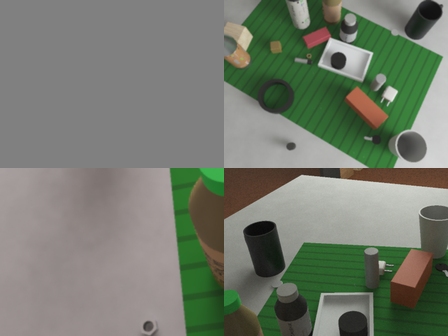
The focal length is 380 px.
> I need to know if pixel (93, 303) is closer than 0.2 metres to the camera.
no
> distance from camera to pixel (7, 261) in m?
Its depth is about 0.385 metres.
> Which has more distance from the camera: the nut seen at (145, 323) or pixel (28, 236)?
Pixel (28, 236) is further away.
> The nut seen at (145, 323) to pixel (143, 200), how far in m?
Looks like 0.116 metres.
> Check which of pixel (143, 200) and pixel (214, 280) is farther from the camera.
It would be pixel (143, 200).
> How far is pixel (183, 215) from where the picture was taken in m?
Pixel (183, 215) sits about 0.336 metres away.
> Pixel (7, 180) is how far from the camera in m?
That's 0.425 metres.
